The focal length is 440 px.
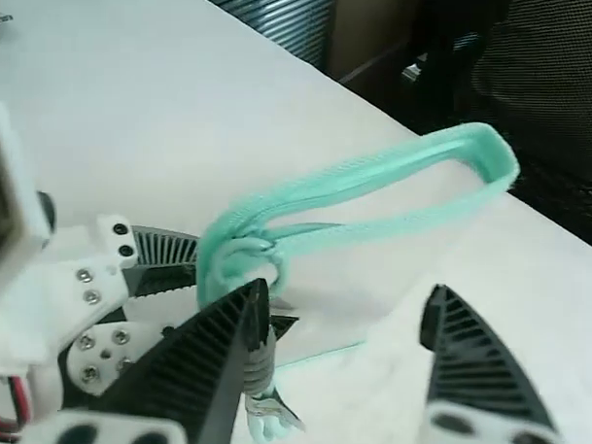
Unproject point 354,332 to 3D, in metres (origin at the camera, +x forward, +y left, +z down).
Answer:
(0.336, -0.045, 0.085)

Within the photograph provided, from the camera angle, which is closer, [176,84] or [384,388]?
[384,388]

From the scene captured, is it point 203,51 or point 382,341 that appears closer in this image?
point 382,341

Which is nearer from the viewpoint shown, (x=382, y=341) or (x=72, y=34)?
(x=382, y=341)

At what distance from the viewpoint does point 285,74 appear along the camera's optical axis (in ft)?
1.575

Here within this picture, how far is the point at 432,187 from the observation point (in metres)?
0.429

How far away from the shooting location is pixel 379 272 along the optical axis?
36.7cm

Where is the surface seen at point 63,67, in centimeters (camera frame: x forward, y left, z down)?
(43.4, 22.8, -15.2)

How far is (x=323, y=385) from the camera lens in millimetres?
311

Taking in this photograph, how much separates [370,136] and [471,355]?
1.232 feet

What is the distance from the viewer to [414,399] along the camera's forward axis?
31.7 cm

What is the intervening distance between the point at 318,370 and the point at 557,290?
23.2 cm

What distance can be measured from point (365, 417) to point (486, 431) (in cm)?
25.1

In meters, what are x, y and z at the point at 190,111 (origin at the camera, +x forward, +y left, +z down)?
(0.428, 0.103, -0.108)

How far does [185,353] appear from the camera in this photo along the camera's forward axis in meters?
0.096

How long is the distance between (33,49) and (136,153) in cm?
17.4

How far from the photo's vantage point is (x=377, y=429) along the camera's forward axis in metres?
0.301

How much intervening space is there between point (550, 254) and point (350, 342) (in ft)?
0.717

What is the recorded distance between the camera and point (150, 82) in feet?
1.447

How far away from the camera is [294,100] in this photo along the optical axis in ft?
1.508

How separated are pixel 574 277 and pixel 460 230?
0.362 ft
